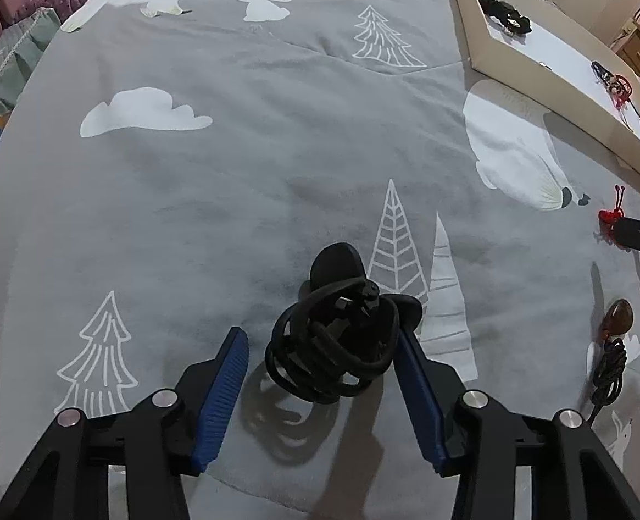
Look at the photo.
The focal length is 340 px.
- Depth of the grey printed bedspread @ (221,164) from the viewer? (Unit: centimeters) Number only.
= 14.9
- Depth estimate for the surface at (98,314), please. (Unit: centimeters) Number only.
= 11.8
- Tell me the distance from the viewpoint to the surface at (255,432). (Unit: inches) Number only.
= 4.5
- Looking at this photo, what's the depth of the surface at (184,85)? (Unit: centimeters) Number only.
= 16.3
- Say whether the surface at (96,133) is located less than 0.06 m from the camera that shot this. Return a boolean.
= false
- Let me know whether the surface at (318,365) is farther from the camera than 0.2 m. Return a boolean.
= false
